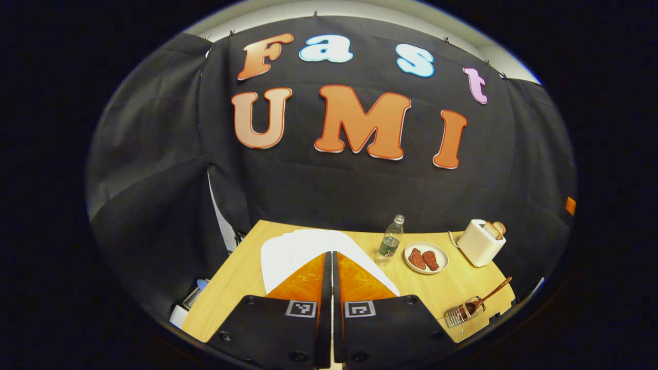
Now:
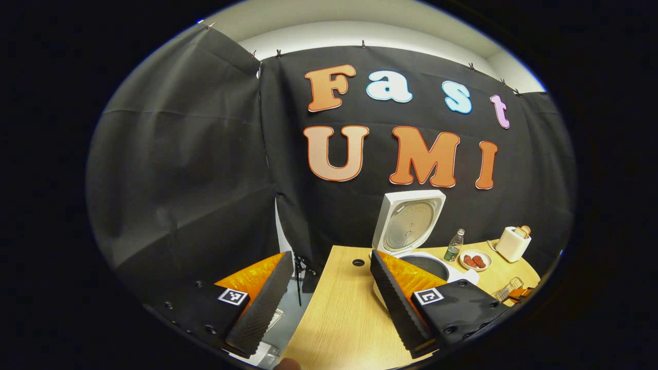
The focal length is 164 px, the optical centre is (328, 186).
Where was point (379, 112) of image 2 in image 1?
[309, 74]
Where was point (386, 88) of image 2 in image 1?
[323, 50]
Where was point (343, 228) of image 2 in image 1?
[271, 203]
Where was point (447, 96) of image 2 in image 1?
[400, 58]
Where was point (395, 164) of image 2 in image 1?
[321, 128]
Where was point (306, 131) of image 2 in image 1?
[233, 99]
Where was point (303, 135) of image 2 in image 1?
[231, 103]
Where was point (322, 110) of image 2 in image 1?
[250, 77]
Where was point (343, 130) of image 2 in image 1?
[266, 94]
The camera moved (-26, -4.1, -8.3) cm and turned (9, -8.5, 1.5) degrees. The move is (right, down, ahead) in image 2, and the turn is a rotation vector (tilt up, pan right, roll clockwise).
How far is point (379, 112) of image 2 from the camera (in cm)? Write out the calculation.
In image 1: (309, 74)
Lens distortion: too large to triangulate
Estimated depth ≈ 69.5 cm
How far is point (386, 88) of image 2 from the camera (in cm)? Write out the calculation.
In image 1: (323, 50)
Lens distortion: too large to triangulate
Estimated depth ≈ 65.5 cm
